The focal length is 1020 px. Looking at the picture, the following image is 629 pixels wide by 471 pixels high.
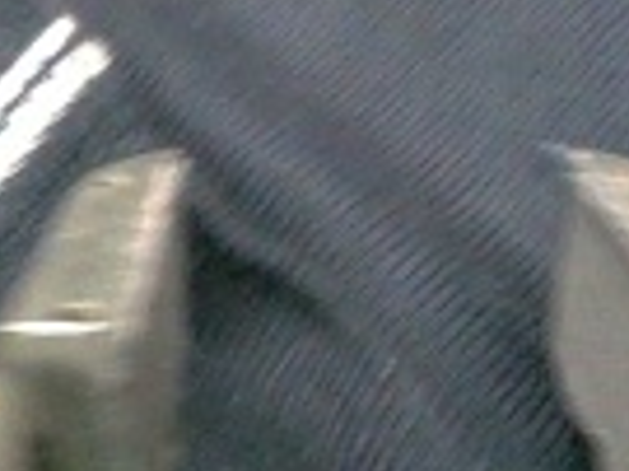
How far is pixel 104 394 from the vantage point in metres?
0.07

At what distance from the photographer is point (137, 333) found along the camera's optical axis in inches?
3.08

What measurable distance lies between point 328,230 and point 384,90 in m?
0.02

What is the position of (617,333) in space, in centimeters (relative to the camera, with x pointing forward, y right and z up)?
(8.5, 2.5, -0.8)

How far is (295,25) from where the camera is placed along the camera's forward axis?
0.499 ft

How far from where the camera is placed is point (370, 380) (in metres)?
0.13

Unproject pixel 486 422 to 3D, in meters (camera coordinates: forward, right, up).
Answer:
(0.125, 0.021, -0.022)

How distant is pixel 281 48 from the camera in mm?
151

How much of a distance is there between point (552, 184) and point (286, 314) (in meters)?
0.04

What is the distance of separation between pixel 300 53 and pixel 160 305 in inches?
2.82

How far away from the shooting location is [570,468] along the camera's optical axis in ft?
0.35

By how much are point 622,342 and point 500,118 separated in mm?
62

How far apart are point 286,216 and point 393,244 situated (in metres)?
0.01

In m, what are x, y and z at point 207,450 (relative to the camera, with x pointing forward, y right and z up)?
(0.121, -0.013, -0.025)

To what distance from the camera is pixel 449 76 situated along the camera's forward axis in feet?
0.47

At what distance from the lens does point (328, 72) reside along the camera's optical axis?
5.83 inches

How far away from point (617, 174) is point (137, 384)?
0.05 metres

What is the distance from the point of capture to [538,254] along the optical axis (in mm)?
133
